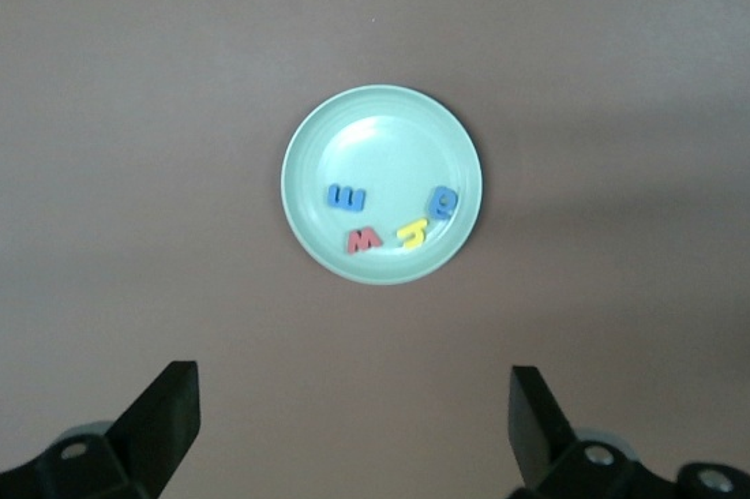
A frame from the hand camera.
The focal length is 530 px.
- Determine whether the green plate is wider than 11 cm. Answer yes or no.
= Yes
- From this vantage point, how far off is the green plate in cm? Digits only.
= 54.2
